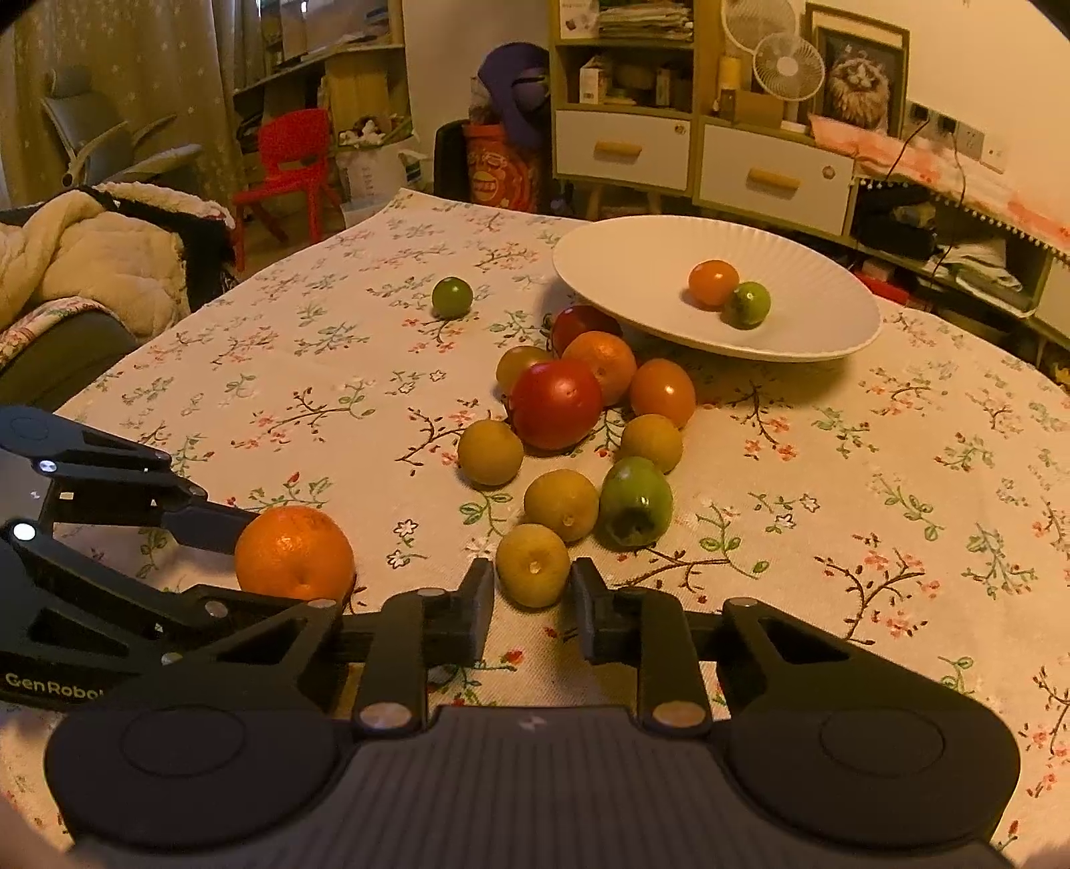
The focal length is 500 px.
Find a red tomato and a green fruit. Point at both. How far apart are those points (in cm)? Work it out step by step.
Red tomato: at (555, 402), depth ~ 20.4 cm
Green fruit: at (636, 496), depth ~ 16.8 cm
Gap in the image plane ~ 4.4 cm
Depth gap = 20.4 - 16.8 = 3.6 cm
Straight-line distance = sqrt(gap in the image plane**2 + depth gap**2) = sqrt(4.4**2 + 3.6**2) = 5.7 cm
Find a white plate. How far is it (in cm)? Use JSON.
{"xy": [629, 267], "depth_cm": 32.2}
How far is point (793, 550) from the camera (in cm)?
16.9
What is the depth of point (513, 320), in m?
0.31
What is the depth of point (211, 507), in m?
0.15
